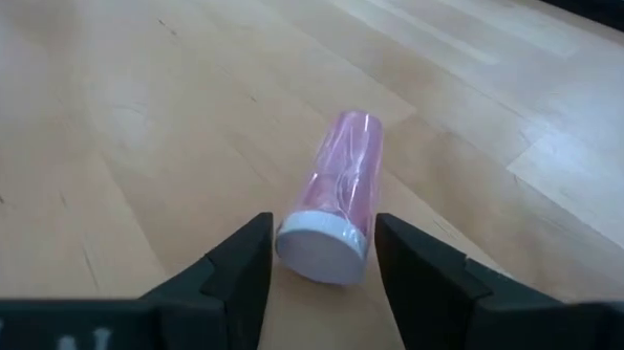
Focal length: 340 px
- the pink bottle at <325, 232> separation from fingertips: 1.6 cm
